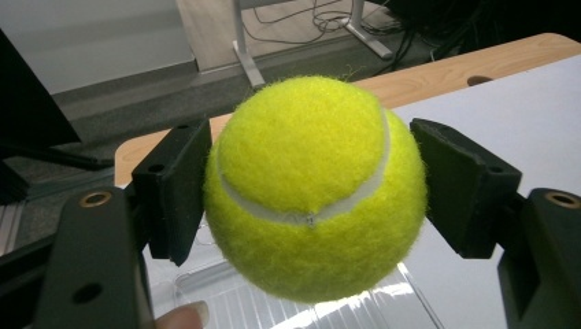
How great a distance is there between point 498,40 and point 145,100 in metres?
1.671

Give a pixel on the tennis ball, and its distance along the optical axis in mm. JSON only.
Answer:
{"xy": [314, 185], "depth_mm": 76}

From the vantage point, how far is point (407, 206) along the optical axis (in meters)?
0.083

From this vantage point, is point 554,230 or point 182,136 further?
point 182,136

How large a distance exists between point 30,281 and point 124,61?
68.54 inches

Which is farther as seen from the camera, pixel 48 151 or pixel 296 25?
pixel 296 25

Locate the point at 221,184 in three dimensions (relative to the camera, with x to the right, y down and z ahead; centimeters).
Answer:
(-2.0, 0.6, 8.8)

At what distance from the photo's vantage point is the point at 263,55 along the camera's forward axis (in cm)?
176.3

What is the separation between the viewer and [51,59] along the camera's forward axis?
4.577ft

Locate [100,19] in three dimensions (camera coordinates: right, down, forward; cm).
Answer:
(-87.3, -66.6, 135.6)

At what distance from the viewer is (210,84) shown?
1605mm

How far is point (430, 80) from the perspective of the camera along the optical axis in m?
0.475

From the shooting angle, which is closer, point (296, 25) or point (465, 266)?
point (465, 266)

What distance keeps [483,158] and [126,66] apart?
5.862 ft

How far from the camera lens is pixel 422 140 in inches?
3.96

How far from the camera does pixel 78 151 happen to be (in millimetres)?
1282

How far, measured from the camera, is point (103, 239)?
62 millimetres

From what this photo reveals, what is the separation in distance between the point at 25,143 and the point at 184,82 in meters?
0.784
